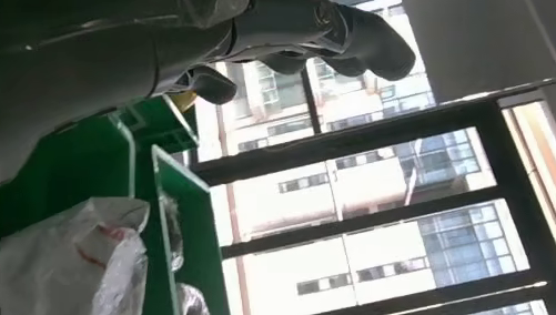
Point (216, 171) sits 1.93 metres from the camera.
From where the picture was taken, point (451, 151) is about 1.77 metres away.
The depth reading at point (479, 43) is 1.69 metres.
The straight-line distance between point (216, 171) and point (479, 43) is 1.09 metres.
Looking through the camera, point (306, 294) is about 1.74 metres away.
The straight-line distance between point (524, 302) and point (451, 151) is 0.58 metres.
